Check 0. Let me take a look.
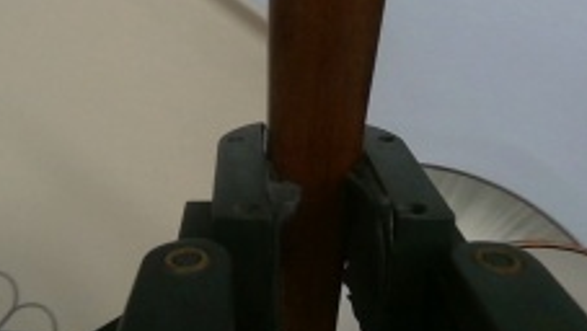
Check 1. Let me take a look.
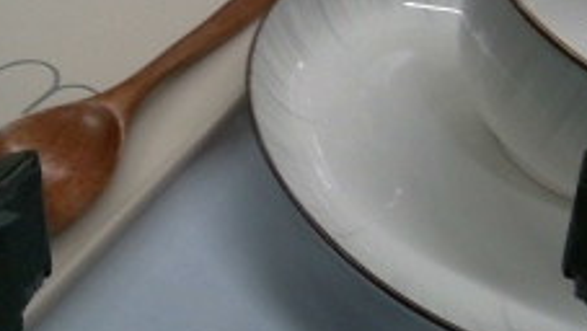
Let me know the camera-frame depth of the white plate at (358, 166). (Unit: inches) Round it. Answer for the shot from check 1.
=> 8 inches
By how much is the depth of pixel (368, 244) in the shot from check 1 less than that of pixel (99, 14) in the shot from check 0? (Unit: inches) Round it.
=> 3 inches
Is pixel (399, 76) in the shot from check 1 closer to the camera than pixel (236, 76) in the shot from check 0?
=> Yes
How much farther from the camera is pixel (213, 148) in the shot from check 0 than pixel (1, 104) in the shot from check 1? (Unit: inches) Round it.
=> 2 inches
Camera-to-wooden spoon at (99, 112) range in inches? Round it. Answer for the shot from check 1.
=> 7 inches
